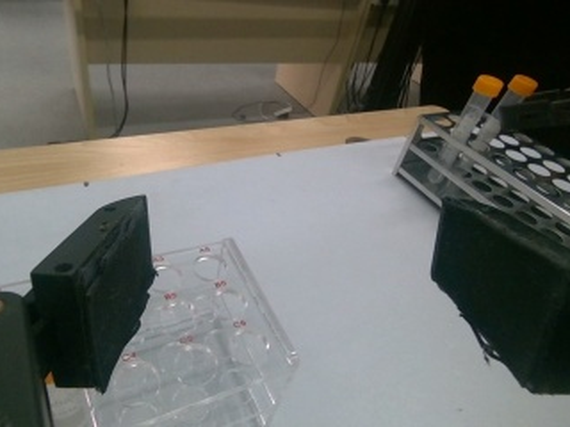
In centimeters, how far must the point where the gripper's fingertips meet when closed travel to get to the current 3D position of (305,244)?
21.8

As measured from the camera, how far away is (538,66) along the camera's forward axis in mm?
1081

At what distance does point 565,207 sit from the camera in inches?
12.55

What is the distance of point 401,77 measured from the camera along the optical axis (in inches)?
60.02

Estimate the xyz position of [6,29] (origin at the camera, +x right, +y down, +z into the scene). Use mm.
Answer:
(-1779, -1179, 2304)

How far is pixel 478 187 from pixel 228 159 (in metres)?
0.255

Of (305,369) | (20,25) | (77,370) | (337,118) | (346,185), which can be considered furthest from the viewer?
(20,25)

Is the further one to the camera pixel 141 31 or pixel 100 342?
pixel 141 31

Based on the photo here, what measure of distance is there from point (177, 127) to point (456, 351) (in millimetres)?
1710

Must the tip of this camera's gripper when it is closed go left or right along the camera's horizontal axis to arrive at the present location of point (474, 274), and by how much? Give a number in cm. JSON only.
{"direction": "right", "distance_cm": 4.2}

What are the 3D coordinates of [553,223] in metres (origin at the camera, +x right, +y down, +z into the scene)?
(0.220, 0.008, 0.337)

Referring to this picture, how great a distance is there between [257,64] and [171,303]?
2.632 meters

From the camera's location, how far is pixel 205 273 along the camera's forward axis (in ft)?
0.634

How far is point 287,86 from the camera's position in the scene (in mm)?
2308

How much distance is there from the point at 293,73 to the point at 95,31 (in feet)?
3.801

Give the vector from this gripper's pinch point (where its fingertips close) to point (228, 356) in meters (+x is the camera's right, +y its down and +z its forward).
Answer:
(-0.024, 0.059, 0.050)

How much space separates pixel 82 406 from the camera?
0.135 m

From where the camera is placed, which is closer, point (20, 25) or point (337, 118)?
point (337, 118)

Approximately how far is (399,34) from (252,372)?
151.1 cm

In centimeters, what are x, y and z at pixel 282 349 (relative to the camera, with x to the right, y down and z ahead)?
(-0.2, 6.0, 16.9)

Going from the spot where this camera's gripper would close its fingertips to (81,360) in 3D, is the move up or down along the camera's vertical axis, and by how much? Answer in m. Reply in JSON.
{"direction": "down", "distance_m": 0.024}

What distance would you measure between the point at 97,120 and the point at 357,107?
118.2 centimetres

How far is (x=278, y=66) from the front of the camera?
2.369 meters

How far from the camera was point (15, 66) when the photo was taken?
6.373 ft

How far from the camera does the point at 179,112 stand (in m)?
1.900

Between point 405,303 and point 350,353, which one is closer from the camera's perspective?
point 350,353

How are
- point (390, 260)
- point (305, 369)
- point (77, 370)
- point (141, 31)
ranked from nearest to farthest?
point (77, 370) → point (305, 369) → point (390, 260) → point (141, 31)
